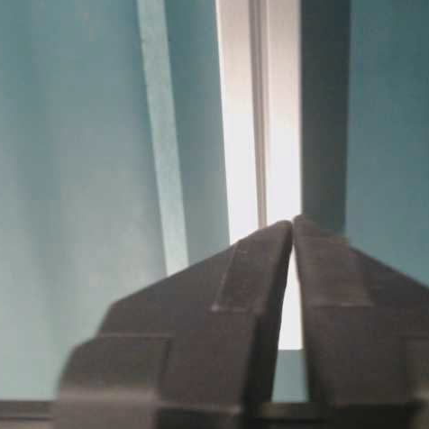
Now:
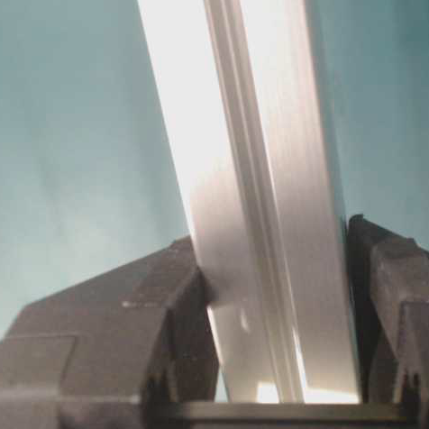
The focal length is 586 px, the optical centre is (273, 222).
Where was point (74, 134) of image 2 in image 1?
out of view
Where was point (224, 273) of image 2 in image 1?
moved
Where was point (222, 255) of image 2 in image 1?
moved
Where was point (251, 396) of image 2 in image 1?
out of view
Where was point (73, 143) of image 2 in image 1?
out of view
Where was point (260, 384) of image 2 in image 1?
out of view
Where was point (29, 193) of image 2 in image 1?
out of view
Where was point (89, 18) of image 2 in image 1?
out of view
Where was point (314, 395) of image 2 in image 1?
out of view
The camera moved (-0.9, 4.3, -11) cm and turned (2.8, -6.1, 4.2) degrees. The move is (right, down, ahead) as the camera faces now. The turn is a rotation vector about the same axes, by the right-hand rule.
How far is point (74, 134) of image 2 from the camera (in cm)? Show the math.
In image 1: out of view, so can't triangulate
Depth ≈ 36.5 cm
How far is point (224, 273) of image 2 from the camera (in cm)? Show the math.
In image 1: it moved, so can't triangulate
Depth ≈ 11.8 cm
